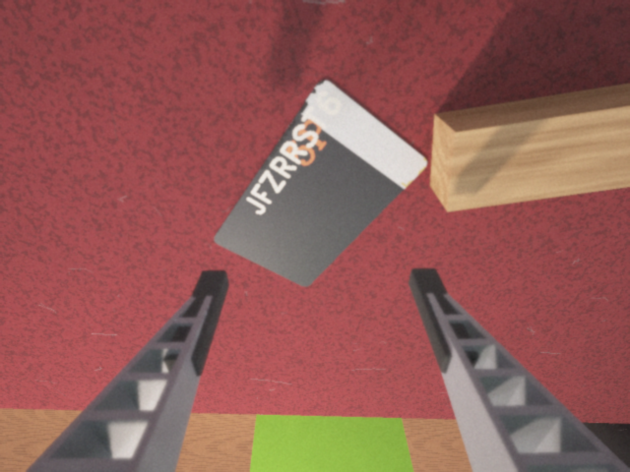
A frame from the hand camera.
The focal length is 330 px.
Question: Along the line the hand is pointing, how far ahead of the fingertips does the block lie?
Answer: About 16 mm.

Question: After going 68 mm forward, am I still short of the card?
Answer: No.

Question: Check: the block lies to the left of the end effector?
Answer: No.

